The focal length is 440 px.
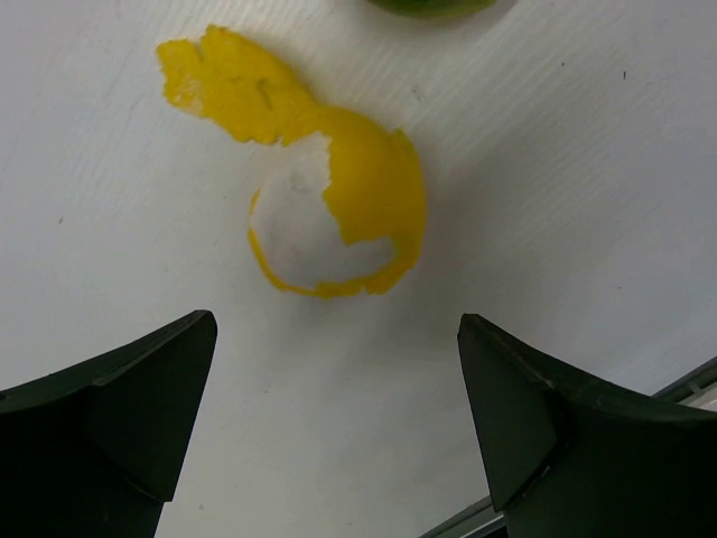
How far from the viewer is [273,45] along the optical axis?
0.161m

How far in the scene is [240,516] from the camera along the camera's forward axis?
0.309 meters

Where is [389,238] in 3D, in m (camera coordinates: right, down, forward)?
(0.013, -0.011, 0.141)

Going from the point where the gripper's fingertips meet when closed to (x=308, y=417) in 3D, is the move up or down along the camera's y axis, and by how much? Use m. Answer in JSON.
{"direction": "down", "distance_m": 0.067}

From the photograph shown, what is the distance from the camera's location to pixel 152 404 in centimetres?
10.6

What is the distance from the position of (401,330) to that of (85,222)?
0.520 feet

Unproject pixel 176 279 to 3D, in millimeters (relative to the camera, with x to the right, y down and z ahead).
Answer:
(-85, 3, 215)

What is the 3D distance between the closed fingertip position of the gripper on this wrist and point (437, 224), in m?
0.072

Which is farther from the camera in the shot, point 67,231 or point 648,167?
point 67,231

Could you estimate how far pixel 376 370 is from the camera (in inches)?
9.28

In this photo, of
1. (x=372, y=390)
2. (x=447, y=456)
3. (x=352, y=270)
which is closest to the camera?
(x=352, y=270)

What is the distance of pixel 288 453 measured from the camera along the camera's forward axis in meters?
0.273

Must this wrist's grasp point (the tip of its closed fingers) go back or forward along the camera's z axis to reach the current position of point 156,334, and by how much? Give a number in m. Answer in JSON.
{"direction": "back", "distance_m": 0.030}

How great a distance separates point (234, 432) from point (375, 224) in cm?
18.8

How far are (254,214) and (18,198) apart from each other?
12.6 centimetres

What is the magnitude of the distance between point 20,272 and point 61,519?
18.7 centimetres

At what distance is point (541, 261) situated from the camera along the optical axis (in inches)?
7.83

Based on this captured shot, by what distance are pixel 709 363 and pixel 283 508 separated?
0.269 meters

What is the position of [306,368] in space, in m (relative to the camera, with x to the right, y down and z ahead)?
(-0.024, 0.051, 0.238)

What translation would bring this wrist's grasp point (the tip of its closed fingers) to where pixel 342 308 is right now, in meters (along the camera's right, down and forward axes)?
(0.002, 0.001, 0.068)

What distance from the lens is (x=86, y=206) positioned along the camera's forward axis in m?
0.198

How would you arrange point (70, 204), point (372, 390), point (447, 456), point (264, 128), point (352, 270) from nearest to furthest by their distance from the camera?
point (352, 270) → point (264, 128) → point (70, 204) → point (372, 390) → point (447, 456)

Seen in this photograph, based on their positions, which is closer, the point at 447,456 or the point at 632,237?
the point at 632,237

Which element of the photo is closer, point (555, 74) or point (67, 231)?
point (555, 74)

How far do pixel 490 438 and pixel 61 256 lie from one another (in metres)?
0.208

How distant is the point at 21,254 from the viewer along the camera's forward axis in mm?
213

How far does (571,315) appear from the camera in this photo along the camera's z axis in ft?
0.697
